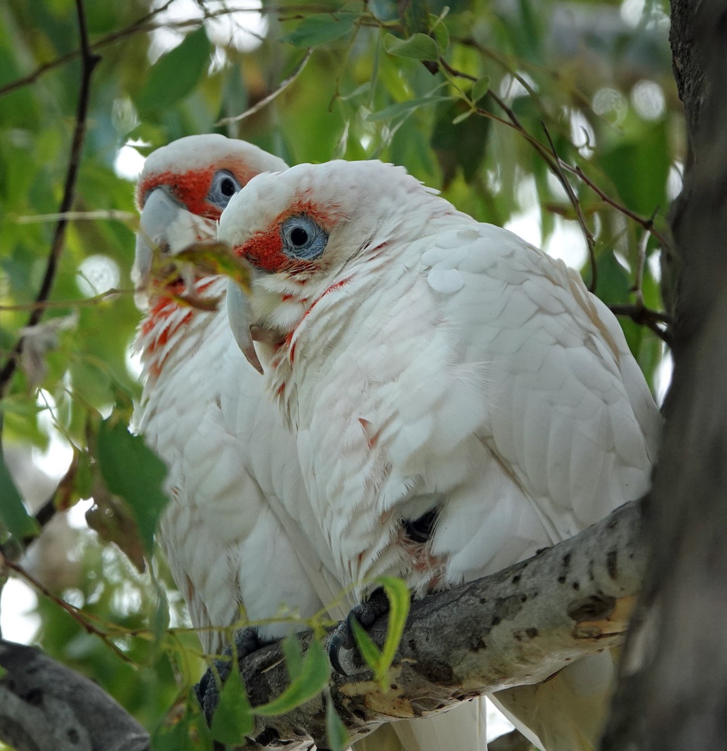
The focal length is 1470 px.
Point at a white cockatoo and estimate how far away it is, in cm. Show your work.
Position in the image: (217, 412)
Edges: (176, 142), (262, 638)
Size in the image = sqrt((262 - 176)^2 + (638 - 142)^2) = 503 px
Actual size ≈ 28.5 cm
Depth = focal length * actual size / size in the image = 1470 * 28.5 / 503 = 83.3 cm
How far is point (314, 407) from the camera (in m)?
0.747
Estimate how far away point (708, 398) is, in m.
0.430
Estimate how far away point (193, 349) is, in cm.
86.8
